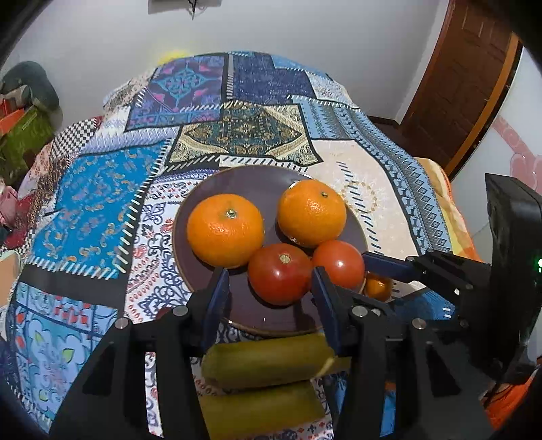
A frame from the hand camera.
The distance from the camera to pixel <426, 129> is 1474 mm.
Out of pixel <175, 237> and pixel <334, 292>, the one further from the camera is pixel <175, 237>.
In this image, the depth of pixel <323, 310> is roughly 88 mm.
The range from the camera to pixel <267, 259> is 147 mm.
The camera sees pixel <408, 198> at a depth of 258 mm.
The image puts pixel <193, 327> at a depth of 69 mm.
